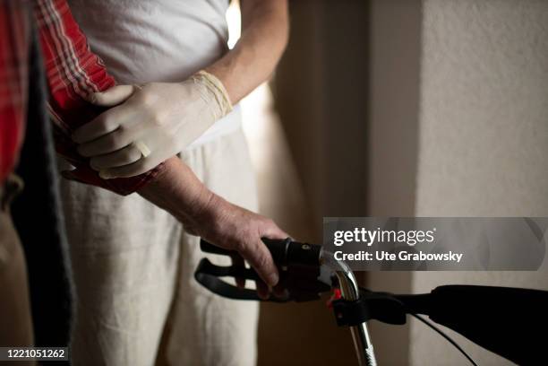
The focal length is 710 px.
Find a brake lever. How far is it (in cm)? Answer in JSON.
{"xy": [289, 268], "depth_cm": 79.5}
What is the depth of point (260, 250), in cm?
80.1
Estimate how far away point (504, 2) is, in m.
0.936
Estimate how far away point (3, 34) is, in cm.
51.2
